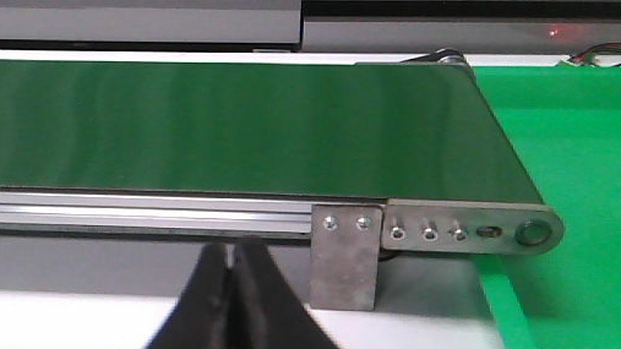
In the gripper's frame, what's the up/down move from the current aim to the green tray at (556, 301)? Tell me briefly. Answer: Nudge it 12.9 cm down.
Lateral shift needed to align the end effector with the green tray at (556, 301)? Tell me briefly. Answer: 16.8 cm right, more or less.
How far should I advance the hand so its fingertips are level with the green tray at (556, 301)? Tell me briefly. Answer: Approx. 17.0 cm.
